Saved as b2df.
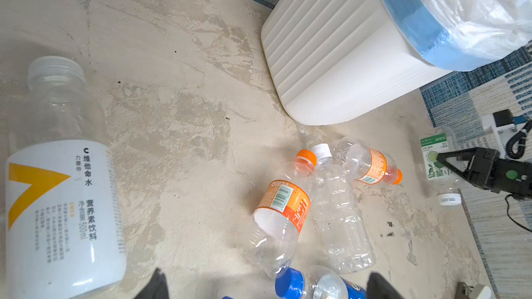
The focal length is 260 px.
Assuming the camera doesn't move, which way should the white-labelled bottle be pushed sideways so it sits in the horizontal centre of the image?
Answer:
right
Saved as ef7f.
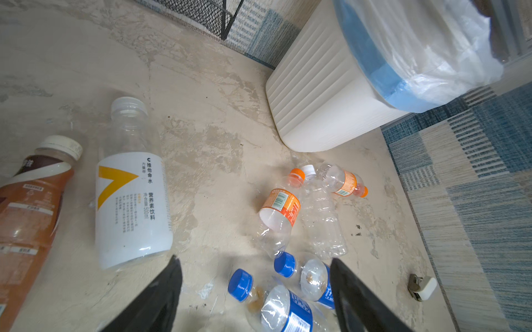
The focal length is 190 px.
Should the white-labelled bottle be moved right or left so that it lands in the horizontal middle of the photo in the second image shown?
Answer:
right
